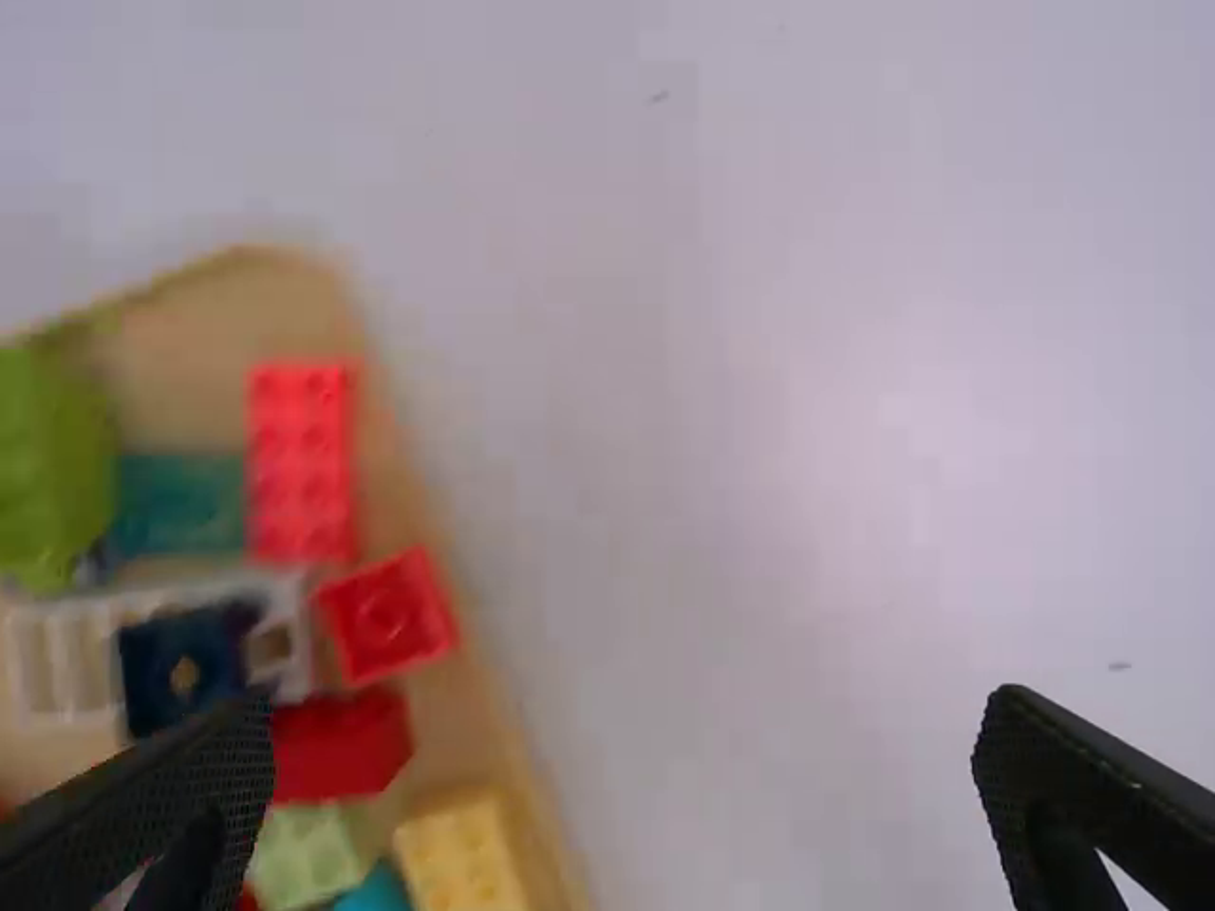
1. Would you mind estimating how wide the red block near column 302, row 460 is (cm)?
I'd say 3.2 cm.
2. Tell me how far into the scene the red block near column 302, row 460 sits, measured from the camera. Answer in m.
Around 0.229 m.
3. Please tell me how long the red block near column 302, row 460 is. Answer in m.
About 0.062 m.
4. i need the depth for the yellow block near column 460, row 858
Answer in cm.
The yellow block near column 460, row 858 sits about 22.1 cm away.
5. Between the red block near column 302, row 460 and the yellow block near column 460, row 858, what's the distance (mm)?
Approximately 130 mm.
